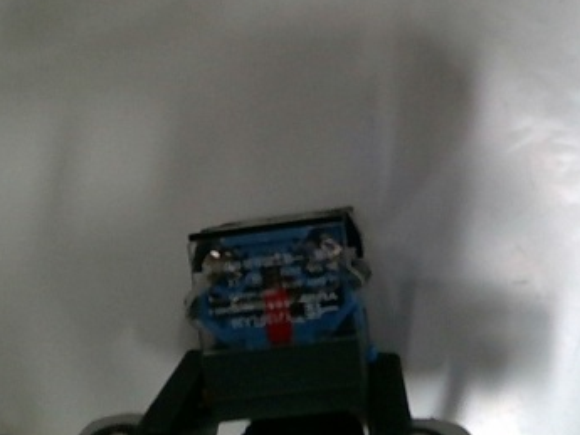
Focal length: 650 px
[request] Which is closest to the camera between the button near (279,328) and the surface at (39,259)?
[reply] The button near (279,328).
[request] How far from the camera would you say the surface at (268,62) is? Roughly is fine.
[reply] 161 millimeters.
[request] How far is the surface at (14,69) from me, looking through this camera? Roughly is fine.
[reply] 166 millimeters.
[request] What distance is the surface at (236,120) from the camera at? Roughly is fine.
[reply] 164 millimeters.
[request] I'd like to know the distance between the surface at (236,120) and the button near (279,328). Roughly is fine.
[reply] 57 millimeters.
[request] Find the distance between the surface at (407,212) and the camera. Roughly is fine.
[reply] 163 millimeters.
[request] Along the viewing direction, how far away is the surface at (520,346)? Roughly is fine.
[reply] 165 millimeters.
